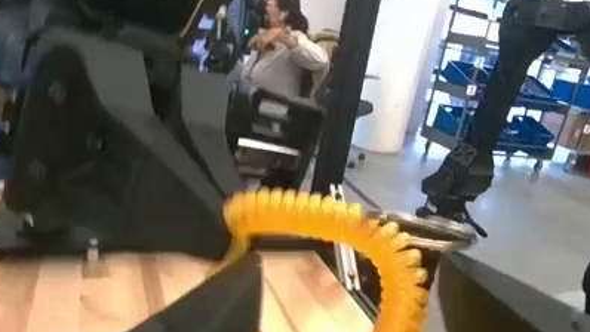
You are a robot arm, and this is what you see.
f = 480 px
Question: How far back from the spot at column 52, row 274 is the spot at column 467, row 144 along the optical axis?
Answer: 19.9 cm

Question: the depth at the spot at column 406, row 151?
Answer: 477.6 cm

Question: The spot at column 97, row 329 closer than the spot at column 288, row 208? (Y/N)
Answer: N

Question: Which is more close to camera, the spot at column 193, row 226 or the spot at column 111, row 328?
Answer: the spot at column 193, row 226

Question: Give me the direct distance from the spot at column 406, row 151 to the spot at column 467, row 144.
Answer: 411.9 cm

